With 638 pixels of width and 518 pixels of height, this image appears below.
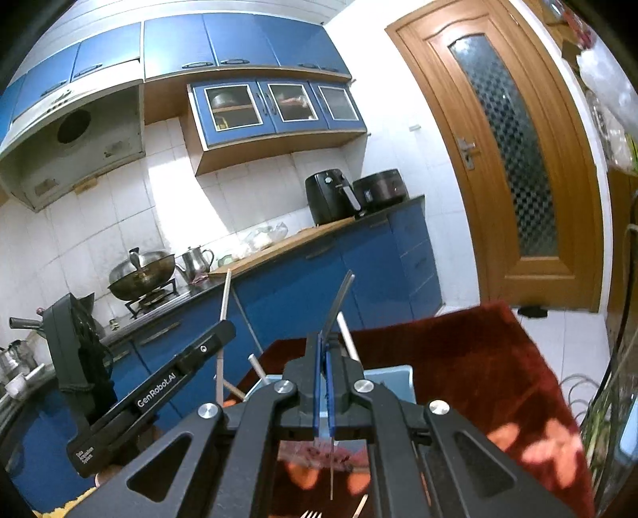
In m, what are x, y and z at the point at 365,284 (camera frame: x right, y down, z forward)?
(0.209, 0.034, 1.106)

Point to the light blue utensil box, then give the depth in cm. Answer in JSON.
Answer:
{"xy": [392, 375], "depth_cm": 23.5}

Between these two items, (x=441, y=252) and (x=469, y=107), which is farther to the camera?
(x=441, y=252)

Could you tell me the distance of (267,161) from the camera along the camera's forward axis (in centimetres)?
134.0

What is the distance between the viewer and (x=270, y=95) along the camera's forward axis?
1.004 metres

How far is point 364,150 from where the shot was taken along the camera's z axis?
5.023 ft

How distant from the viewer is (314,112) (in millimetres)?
1163

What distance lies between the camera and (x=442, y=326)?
429 mm

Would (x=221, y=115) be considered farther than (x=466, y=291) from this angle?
No

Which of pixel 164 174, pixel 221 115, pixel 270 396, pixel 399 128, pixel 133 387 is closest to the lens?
pixel 270 396

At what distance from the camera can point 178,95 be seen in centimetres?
79.5

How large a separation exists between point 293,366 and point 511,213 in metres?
1.432

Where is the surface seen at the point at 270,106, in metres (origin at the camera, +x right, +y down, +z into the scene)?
(-0.249, -0.871, 1.012)

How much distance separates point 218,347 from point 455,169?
1.441 metres

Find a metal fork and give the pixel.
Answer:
[339, 307]

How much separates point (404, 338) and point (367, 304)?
0.669 metres

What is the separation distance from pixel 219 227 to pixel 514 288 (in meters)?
1.712

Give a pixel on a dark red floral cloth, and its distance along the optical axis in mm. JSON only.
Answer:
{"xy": [478, 359], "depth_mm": 303}

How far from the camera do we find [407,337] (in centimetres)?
44.8

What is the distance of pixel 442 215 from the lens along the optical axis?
1343 mm
